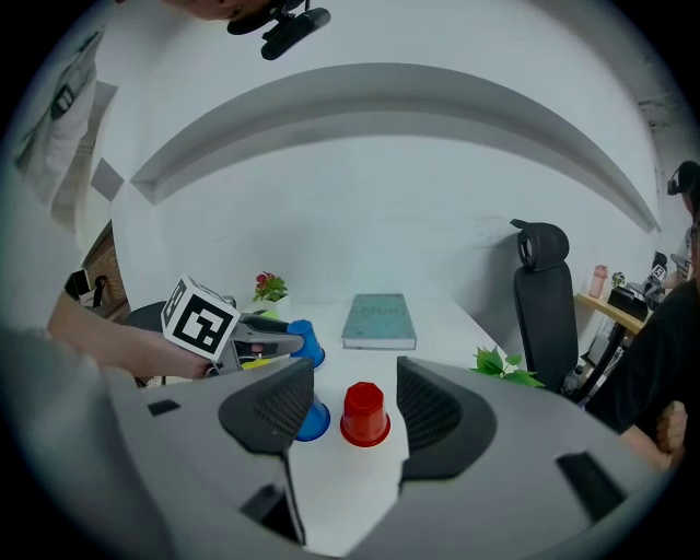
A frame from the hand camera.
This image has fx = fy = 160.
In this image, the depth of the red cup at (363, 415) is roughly 160mm.
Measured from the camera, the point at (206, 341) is 137mm away.
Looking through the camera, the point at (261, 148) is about 460mm away.
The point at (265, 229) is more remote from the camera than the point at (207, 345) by 415mm.
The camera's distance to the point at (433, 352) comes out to 334mm.
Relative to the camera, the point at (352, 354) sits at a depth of 354mm.
